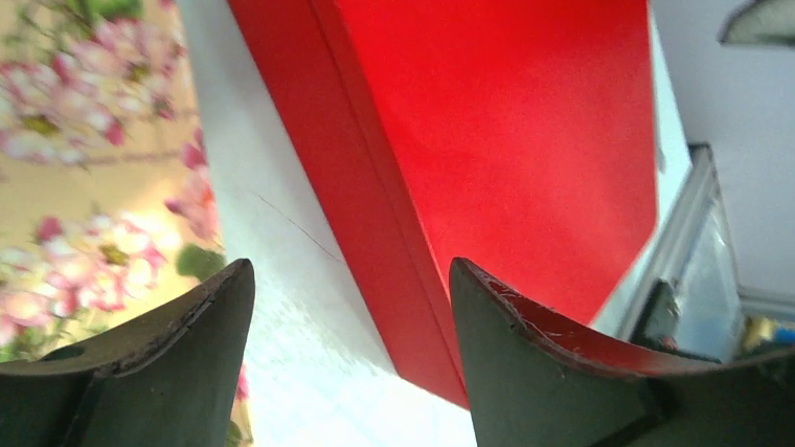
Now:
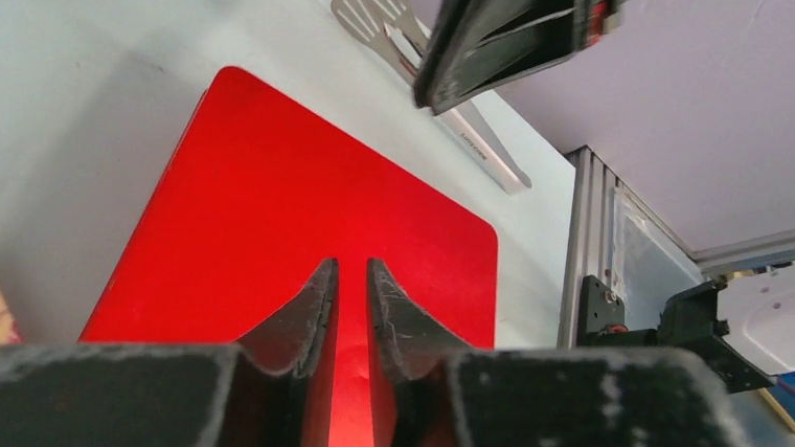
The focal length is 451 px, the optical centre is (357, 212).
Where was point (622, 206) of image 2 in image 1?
[712, 221]
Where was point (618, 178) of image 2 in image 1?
[719, 190]
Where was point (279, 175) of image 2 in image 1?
[504, 63]
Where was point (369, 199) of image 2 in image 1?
[571, 132]
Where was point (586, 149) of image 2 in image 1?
[705, 148]
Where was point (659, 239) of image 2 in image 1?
[724, 264]
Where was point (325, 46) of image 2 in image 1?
out of view
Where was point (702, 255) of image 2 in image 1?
[745, 292]
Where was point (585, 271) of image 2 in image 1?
[660, 274]
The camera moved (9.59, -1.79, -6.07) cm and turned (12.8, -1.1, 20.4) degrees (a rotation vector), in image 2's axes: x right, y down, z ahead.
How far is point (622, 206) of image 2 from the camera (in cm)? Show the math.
Match in image 1: (712, 221)
Lens distortion: small
Corrected for the turn = (712, 221) rotated by (-12.8, 1.1, -20.4) degrees = (724, 193)
Shift in x = 724 - 622 = 102 px
Pixels from centre = 724 - 357 = 367 px
Depth = (focal length * move right - pixels from centre * move ahead) / shift = (451 * 9.59 - 367 * (-6.07)) / 102 = (4325.09 - (-2227.69)) / 102 = 6552.78 / 102 = 64.2 cm
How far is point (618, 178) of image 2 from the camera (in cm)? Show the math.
Match in image 1: (719, 190)
Lens distortion: small
Corrected for the turn = (719, 190) rotated by (-12.8, 1.1, -20.4) degrees = (714, 162)
Shift in x = 714 - 618 = 96 px
Pixels from centre = 714 - 357 = 357 px
Depth = (focal length * move right - pixels from centre * move ahead) / shift = (451 * 9.59 - 357 * (-6.07)) / 96 = (4325.09 - (-2166.99)) / 96 = 6492.08 / 96 = 67.6 cm
